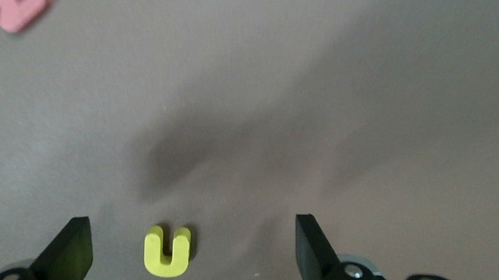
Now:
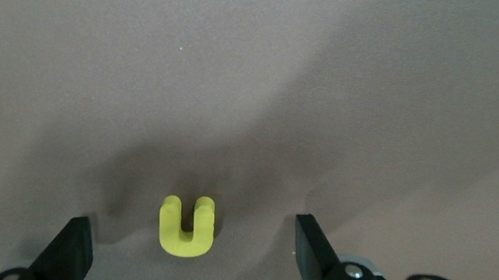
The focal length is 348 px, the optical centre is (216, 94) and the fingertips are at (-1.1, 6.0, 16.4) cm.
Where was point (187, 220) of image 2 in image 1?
[167, 246]
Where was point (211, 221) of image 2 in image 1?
[187, 247]
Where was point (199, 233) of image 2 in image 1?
[177, 256]
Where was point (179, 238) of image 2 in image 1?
[160, 261]
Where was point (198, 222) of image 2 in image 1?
[176, 248]
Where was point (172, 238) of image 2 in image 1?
[154, 261]
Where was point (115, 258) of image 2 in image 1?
[106, 275]
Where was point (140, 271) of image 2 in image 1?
out of view
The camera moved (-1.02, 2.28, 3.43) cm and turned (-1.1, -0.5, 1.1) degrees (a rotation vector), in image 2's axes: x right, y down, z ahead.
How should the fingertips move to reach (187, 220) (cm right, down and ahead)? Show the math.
Match in image 1: (167, 246)
Lens distortion: small
With the camera's turn undone = (167, 246) rotated by (1.1, 0.5, -1.1) degrees = (173, 239)
Parallax in y = 239 - 220 = 19 px
Pixels from centre = 239 - 94 = 145 px
Depth = (focal length * move down - pixels from centre * move ahead) / parallax = (348 * 2.28 - 145 * 3.43) / 19 = (793.44 - 497.35) / 19 = 296.09 / 19 = 15.6 cm
Right of the camera = (x - centre x) * depth / focal length = (187 - 216) * 15.6 / 348 = -1.3 cm
Down from the camera = (y - centre y) * depth / focal length = (220 - 94) * 15.6 / 348 = 5.6 cm
Offset = (right, down, depth) - fingertips = (-1.3, 5.6, 15.6) - (-1.1, 6.0, 16.4) = (-0.2, -0.4, -0.8) cm
Would the fingertips close on that exact spot? yes
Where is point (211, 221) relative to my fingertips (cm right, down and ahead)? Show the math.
Match in image 1: (187, 247)
Lens distortion: small
With the camera's turn undone = (187, 247) rotated by (1.1, 0.5, -1.1) degrees = (193, 239)
Parallax in x = 193 - 211 = -18 px
Pixels from centre = 193 - 216 = -23 px
Depth = (focal length * move right - pixels from centre * move ahead) / parallax = (348 * (-1.02) - (-23) * 3.43) / (-18) = (-354.96 - (-78.89)) / (-18) = -276.07 / (-18) = 15.3 cm
Right of the camera = (x - centre x) * depth / focal length = (211 - 216) * 15.3 / 348 = -0.2 cm
Down from the camera = (y - centre y) * depth / focal length = (221 - 94) * 15.3 / 348 = 5.6 cm
Offset = (right, down, depth) - fingertips = (-0.2, 5.6, 15.3) - (-1.1, 6.0, 16.4) = (0.9, -0.4, -1.1) cm
Would the fingertips close on that exact spot? yes
